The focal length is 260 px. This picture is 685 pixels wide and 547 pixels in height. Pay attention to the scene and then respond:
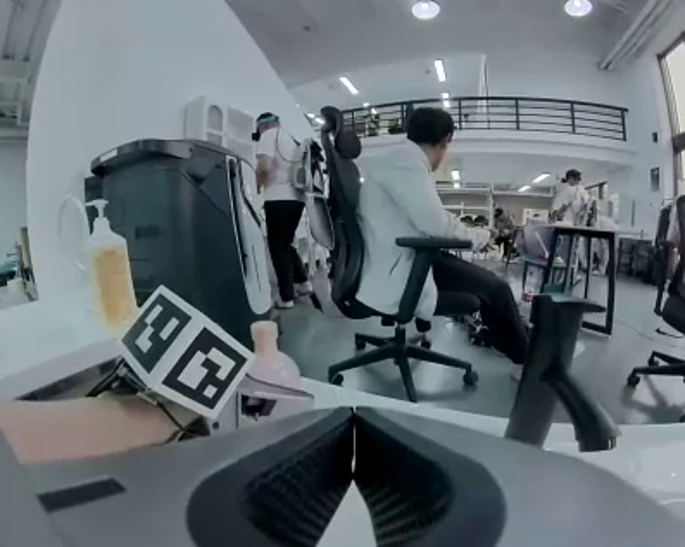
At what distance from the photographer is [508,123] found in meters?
4.467

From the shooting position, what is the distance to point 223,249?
1.045m

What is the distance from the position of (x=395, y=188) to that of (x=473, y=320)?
1.210 meters

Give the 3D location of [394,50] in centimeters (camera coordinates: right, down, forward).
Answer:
(114.5, -514.5, 491.9)

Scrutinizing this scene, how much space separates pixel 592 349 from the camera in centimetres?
125.2

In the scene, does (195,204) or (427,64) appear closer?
(195,204)

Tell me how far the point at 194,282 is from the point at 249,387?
85.7 centimetres

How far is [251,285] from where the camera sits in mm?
1209

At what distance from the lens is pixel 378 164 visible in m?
0.903

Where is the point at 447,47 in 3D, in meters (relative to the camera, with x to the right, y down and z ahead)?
(2.260, -4.999, 4.467)

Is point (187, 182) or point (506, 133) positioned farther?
point (506, 133)

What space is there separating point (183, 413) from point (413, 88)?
770.1 centimetres

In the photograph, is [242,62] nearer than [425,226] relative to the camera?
No

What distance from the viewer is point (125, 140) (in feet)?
4.826

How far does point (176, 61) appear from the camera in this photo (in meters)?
1.720

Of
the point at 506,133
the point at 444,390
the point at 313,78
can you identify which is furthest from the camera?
the point at 313,78

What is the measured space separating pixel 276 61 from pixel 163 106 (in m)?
5.741

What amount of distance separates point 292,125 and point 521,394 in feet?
13.589

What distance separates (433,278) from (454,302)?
4.48 inches

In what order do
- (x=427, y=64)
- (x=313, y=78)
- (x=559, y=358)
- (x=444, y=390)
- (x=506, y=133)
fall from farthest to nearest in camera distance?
(x=313, y=78) → (x=427, y=64) → (x=506, y=133) → (x=444, y=390) → (x=559, y=358)

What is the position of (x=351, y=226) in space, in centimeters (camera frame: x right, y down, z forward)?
(3.0, -16.6, 92.0)

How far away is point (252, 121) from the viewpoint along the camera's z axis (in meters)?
2.570

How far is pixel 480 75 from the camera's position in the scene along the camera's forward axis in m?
4.864
